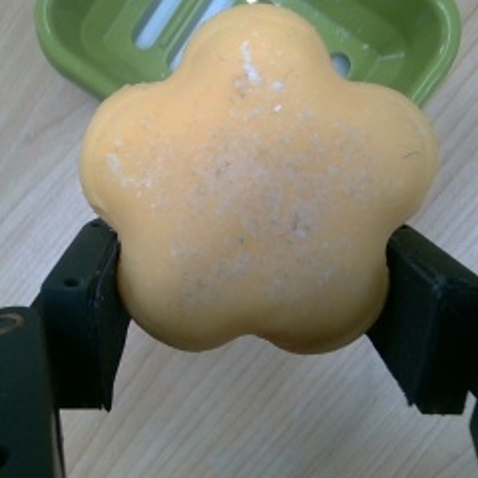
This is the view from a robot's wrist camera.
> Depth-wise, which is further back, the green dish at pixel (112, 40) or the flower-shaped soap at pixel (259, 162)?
The green dish
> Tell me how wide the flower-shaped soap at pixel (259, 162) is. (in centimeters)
About 6.5cm
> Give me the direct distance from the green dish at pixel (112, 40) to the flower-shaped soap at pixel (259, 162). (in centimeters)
About 12.4cm
